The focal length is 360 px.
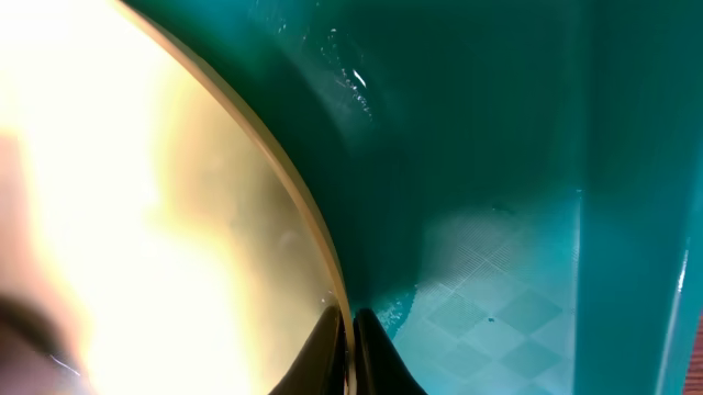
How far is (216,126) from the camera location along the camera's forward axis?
80mm

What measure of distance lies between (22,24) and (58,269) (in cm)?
6.8

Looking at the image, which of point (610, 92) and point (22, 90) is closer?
point (610, 92)

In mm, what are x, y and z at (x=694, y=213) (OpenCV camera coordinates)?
(61, 3, 63)

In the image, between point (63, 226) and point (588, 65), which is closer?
point (588, 65)

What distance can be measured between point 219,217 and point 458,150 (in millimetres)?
59

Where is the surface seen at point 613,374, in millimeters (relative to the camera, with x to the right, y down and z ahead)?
(67, 45, 89)

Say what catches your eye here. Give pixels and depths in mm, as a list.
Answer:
- tray floor (494, 165): 77 mm

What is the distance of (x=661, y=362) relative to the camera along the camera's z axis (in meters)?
0.078

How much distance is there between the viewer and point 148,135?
8.3 centimetres

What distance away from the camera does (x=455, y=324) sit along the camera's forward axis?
0.099 metres

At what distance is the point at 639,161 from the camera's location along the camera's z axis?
2.59 inches

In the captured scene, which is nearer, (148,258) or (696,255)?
(696,255)

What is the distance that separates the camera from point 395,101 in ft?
0.247

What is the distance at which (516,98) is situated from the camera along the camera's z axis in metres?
0.071

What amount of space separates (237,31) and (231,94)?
1.3cm

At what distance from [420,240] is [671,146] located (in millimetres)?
51

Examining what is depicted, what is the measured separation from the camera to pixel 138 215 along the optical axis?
94mm
